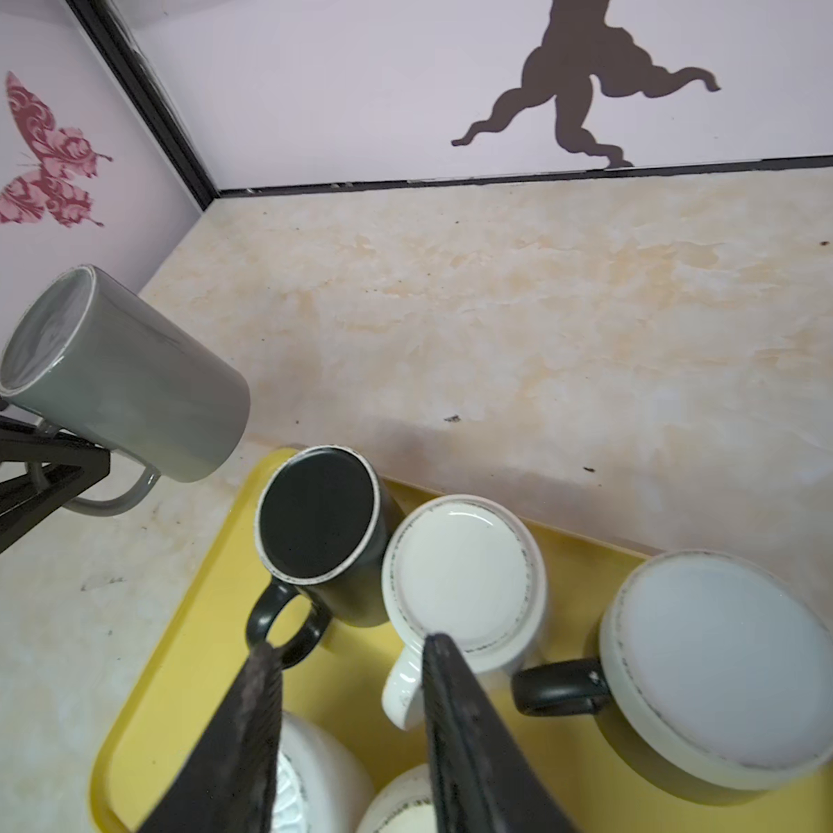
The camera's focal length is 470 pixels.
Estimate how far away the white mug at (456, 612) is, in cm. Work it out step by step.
Physical span ≈ 7.5 cm
Edges: (387, 612), (545, 612)
Apparent span = 545 − 387 = 158 px
Distance = focal length × physical span ÷ apparent span = 470 × 7.5 ÷ 158 = 22.3 cm
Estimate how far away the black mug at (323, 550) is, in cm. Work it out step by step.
Physical span ≈ 12.6 cm
Edges: (307, 655), (340, 447)
Apparent span = √((340 − 307)² + (655 − 447)²) = 211 px
Distance = focal length × physical span ÷ apparent span = 470 × 12.6 ÷ 211 = 28.1 cm
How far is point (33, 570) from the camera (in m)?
0.465
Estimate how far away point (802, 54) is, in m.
0.379
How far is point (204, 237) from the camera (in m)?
0.724
